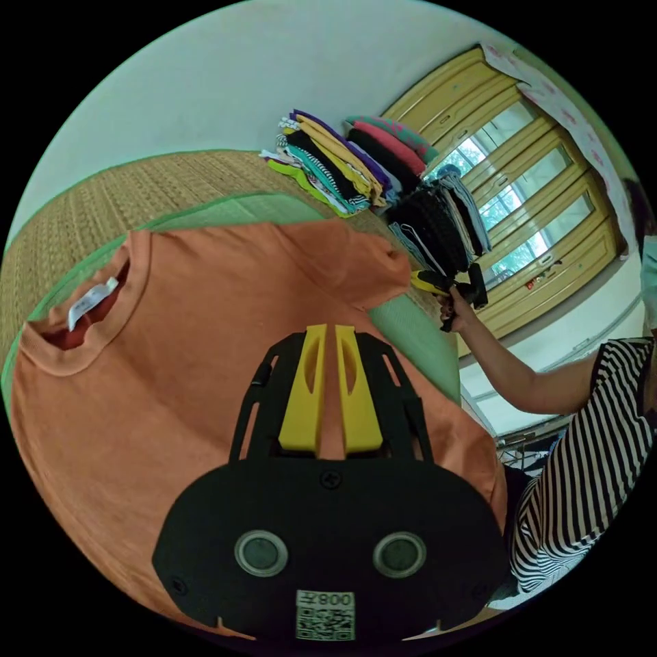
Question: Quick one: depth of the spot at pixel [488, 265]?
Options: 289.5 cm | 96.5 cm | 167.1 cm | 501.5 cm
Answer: 96.5 cm

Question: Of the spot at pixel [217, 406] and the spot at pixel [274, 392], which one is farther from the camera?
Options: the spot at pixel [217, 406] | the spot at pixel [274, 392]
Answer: the spot at pixel [217, 406]

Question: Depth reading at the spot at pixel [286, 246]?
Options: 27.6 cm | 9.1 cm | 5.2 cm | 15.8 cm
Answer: 27.6 cm

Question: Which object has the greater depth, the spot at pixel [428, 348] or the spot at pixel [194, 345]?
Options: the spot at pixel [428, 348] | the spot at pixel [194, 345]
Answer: the spot at pixel [428, 348]

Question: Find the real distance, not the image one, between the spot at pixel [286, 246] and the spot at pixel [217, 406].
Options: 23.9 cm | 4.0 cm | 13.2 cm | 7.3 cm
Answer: 23.9 cm

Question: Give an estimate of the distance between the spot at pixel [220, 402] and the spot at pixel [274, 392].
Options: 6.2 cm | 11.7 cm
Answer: 11.7 cm

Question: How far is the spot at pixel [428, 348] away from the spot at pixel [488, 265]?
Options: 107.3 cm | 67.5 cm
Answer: 107.3 cm

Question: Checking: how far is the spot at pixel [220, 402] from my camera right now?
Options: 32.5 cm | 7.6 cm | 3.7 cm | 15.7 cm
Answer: 15.7 cm

